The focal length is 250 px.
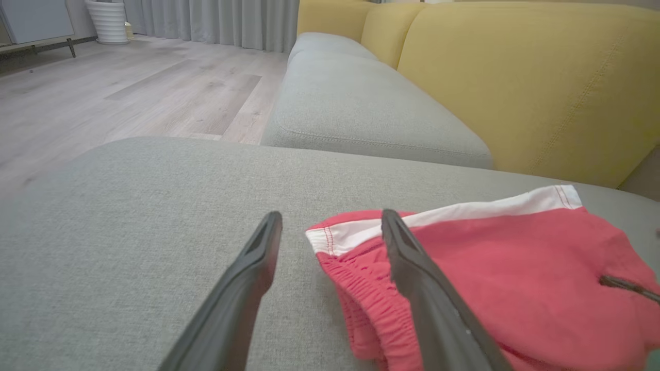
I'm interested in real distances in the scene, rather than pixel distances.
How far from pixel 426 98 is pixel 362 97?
0.980ft

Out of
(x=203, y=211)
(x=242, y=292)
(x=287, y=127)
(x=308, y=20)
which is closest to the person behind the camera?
(x=242, y=292)

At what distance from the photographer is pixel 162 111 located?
1.308 m

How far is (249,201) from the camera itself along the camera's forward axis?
26.0 cm

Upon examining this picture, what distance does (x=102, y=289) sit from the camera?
0.555 ft

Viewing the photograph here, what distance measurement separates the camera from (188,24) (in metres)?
3.017

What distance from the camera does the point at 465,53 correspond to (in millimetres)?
830

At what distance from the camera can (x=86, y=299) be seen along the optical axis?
162 mm

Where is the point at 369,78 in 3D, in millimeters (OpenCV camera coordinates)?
(140, -418, 884)

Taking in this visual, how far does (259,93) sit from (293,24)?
1.962 m

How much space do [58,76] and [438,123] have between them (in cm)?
228.9

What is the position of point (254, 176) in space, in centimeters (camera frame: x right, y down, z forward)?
(-8.9, -2.4, 30.1)

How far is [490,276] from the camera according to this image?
0.197m

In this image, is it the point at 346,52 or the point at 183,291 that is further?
the point at 346,52

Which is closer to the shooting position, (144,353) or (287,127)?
(144,353)

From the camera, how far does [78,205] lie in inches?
9.14

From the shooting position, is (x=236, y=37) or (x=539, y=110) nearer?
(x=539, y=110)

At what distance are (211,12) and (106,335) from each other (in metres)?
3.878

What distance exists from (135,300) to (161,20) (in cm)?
405.9

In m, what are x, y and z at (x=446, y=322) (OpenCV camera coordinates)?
(0.029, 0.031, 0.061)

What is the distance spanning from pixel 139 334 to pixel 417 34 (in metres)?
1.479

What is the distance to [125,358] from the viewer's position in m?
0.139

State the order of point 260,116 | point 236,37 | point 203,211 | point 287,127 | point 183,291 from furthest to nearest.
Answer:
1. point 236,37
2. point 260,116
3. point 287,127
4. point 203,211
5. point 183,291
